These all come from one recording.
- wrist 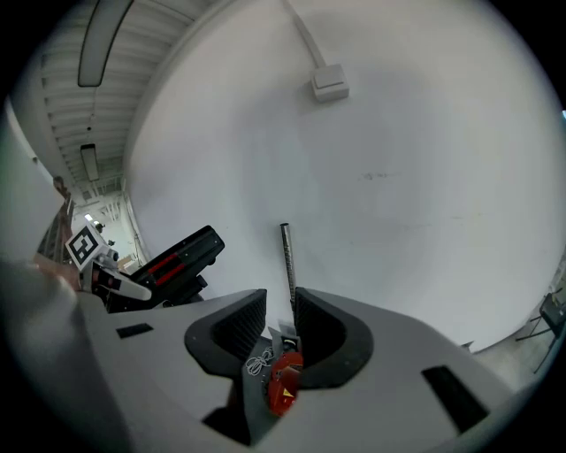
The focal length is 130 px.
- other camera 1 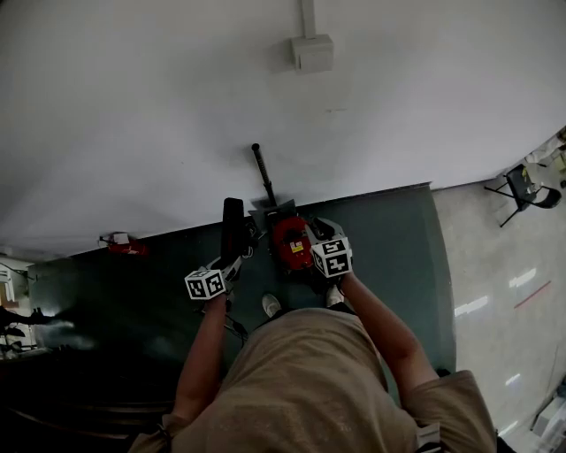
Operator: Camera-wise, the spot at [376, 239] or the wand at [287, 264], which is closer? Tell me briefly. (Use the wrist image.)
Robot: Should be the spot at [376, 239].
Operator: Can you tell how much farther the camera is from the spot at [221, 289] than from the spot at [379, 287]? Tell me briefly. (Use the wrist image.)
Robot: My estimate is 46.4 centimetres.
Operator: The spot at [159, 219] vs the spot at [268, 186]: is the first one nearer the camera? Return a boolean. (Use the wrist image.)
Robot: false
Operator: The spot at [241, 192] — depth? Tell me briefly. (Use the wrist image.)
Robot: The depth is 49.2 centimetres.
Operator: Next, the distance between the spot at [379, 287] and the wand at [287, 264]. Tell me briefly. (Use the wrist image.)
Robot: Just about 34.4 centimetres.
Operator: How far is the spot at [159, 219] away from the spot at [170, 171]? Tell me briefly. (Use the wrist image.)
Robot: ~64.7 centimetres
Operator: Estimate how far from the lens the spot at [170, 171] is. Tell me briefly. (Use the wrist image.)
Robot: It's 67.5 centimetres away.
